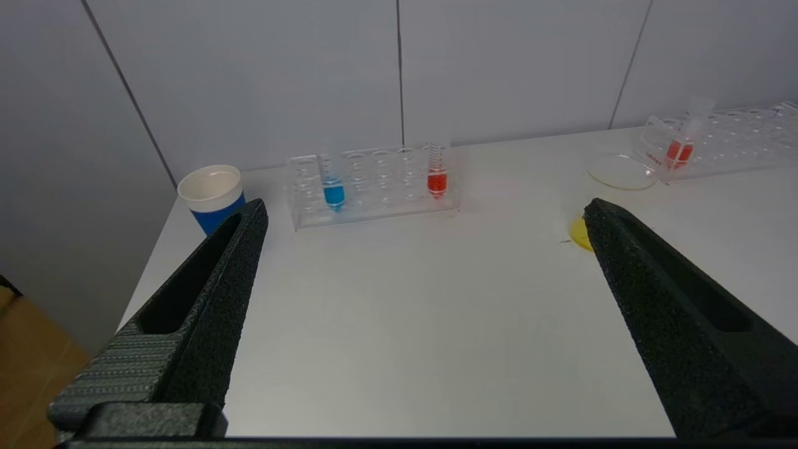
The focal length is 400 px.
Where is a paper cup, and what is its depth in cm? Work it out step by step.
Position in the image: (209, 188)
Endpoints: (191, 210), (240, 176)
Apparent size = √((240 − 191)² + (210 − 176)²) = 60 px
True size ≈ 7.6 cm
Distance = focal length × true size ÷ apparent size = 400 × 7.6 ÷ 60 = 50.7 cm
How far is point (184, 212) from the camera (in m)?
0.624
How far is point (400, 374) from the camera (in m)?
0.399
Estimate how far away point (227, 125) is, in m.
0.661
